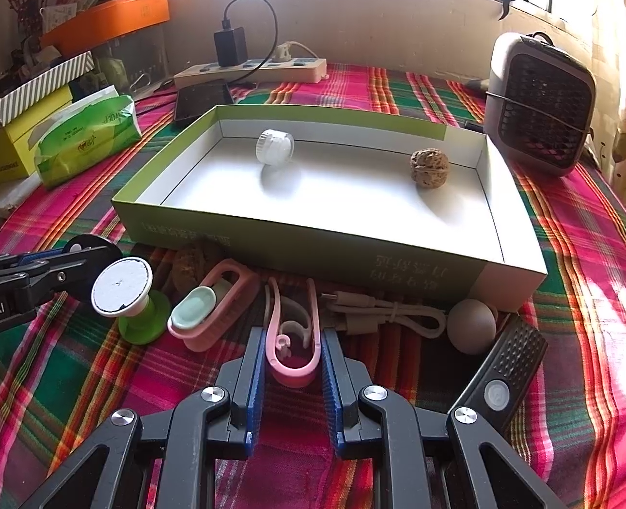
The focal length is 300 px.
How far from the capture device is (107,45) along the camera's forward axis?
336 millimetres

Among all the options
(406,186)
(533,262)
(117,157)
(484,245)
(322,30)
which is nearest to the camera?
(533,262)

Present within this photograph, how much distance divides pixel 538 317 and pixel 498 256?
47 mm

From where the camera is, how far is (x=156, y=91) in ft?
1.449

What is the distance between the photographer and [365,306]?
13.1 centimetres

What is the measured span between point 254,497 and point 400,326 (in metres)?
0.100

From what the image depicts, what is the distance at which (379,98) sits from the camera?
1.124 feet

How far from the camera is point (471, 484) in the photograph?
4.3cm

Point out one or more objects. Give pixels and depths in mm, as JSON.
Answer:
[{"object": "walnut", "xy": [429, 168], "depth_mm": 186}, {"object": "pink clip", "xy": [294, 349], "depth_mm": 117}, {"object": "white cap", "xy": [275, 146], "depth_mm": 206}]

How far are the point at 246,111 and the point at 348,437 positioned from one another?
0.831 ft

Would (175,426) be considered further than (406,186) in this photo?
No

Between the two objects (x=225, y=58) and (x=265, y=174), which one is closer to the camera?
(x=265, y=174)

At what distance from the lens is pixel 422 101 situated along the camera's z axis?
344 millimetres

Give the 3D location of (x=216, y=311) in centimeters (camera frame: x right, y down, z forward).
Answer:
(-4.1, 2.4, 12.0)

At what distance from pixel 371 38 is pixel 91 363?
2.004 feet

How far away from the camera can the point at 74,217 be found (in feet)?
0.654

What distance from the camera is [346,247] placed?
12.9 centimetres

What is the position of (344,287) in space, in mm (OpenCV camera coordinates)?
(16, 16, 149)
